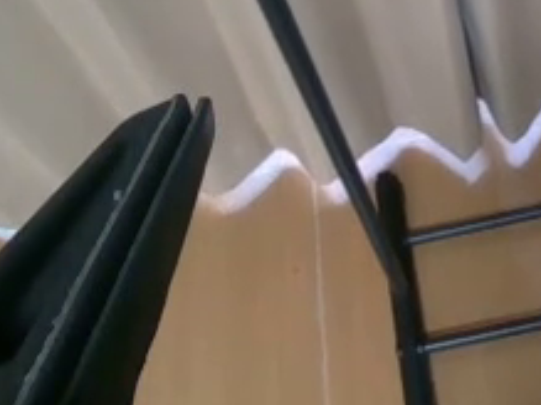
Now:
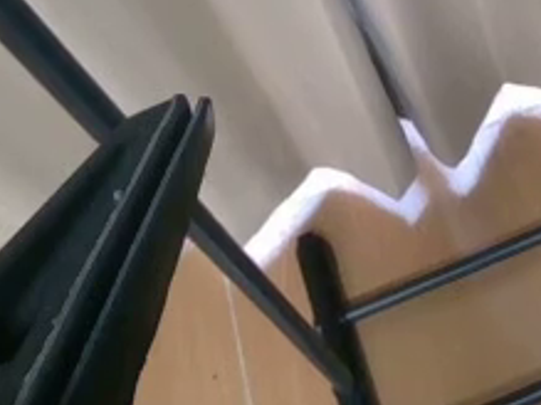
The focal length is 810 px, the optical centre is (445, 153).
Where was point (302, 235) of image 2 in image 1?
[381, 173]
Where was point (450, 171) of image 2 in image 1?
[510, 145]
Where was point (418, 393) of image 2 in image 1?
[456, 307]
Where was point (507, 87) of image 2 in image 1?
out of view
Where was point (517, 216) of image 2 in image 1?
out of view
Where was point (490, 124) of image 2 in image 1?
out of view
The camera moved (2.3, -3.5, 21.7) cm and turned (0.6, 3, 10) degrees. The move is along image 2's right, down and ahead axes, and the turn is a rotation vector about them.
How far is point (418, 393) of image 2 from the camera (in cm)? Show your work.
In image 1: (456, 307)
Lens distortion: small
Corrected for the turn = (456, 307) rotated by (-0.6, -3, -10) degrees = (441, 315)
Shift in y = 315 − 393 = -78 px
Pixels from centre = 315 − 153 = 162 px
Depth = (focal length × move down − pixels from centre × move ahead) ÷ shift = (810 × (-3.5) − 162 × 21.7) ÷ (-78) = (-2835 − 3515.4) ÷ (-78) = -6350.4 ÷ (-78) = 81.4 cm
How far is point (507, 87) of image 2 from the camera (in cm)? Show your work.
In image 1: out of view, so can't triangulate
Depth by eye ≈ 88.0 cm
